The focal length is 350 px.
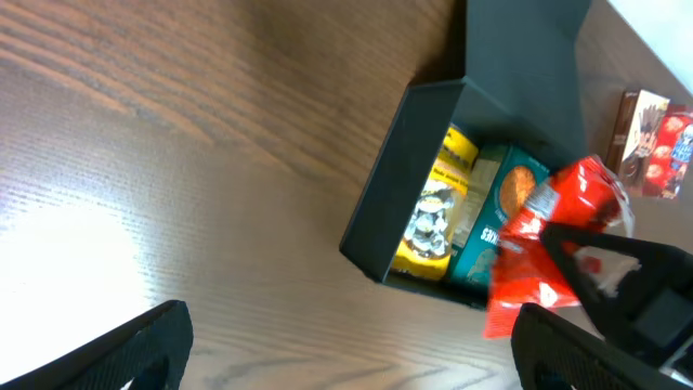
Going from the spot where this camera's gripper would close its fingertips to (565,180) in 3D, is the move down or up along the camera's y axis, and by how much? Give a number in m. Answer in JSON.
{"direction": "up", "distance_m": 0.044}

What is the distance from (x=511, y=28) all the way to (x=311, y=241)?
0.942ft

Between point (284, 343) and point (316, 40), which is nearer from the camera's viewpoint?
point (316, 40)

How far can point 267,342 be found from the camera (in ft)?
1.151

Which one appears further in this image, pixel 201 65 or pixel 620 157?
pixel 620 157

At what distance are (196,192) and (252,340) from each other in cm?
15.7

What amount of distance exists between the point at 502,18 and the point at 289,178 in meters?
0.255

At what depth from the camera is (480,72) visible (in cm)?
29.7

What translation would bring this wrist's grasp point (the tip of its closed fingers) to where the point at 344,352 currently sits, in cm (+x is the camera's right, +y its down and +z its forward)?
(-0.4, 14.3, 29.8)

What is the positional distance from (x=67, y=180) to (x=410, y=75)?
308 millimetres

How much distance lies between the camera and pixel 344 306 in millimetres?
380

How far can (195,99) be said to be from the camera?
0.914ft

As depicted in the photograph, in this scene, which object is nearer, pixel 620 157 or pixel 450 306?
pixel 450 306

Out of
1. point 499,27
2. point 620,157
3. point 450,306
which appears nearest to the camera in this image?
point 499,27

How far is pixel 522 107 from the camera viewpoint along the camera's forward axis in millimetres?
327

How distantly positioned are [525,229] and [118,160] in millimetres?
312

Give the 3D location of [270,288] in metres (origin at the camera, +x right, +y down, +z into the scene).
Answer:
(-0.076, 0.090, 0.340)

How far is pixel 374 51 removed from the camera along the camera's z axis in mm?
334

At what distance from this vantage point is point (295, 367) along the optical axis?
1.214ft

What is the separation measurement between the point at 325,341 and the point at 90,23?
1.136ft

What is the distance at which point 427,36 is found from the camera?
0.354m

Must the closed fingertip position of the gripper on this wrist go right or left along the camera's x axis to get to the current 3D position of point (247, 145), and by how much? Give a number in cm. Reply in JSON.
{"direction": "left", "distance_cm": 8.6}

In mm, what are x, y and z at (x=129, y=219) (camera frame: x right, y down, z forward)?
(-174, 19, 276)

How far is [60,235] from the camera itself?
0.260m

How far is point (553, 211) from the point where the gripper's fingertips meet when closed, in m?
0.216

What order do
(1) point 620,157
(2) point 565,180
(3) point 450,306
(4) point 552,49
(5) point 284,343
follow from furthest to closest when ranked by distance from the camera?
(1) point 620,157 > (3) point 450,306 > (4) point 552,49 > (5) point 284,343 > (2) point 565,180

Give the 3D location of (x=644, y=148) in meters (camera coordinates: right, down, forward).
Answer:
(0.440, -0.069, 0.518)
